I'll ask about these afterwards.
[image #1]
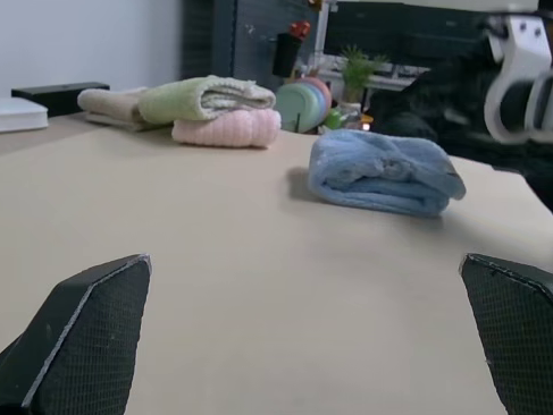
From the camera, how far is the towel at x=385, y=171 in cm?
About 44.0 cm.
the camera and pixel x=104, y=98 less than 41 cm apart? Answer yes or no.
No.
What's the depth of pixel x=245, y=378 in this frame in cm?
About 19.3 cm from the camera.
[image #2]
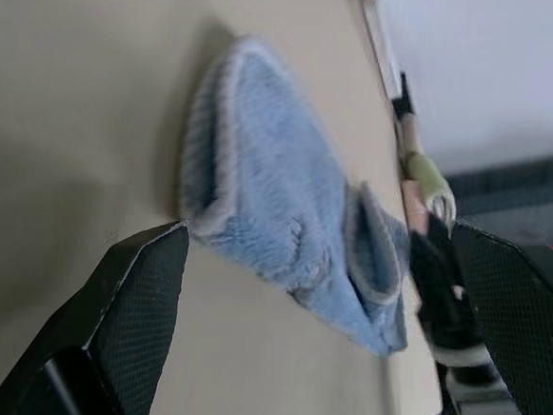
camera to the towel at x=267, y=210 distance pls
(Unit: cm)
It's roughly 13.6 cm from the lens.
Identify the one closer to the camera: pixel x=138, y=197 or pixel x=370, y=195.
pixel x=138, y=197
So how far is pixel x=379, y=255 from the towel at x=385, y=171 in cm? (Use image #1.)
It's about 12.9 cm.
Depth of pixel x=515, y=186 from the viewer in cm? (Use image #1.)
58.8 cm.
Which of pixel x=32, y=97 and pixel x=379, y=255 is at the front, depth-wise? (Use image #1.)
Pixel x=379, y=255 is the nearer one.
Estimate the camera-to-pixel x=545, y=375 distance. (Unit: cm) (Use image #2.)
Roughly 6.5 cm from the viewpoint.
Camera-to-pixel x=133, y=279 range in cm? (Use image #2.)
I'd estimate 7.0 cm.
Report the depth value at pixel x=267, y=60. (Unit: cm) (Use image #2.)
Somewhere near 15.9 cm.
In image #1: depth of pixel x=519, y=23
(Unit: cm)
Close to 35.8 cm.
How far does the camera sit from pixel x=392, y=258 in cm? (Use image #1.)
Depth: 33.5 cm.
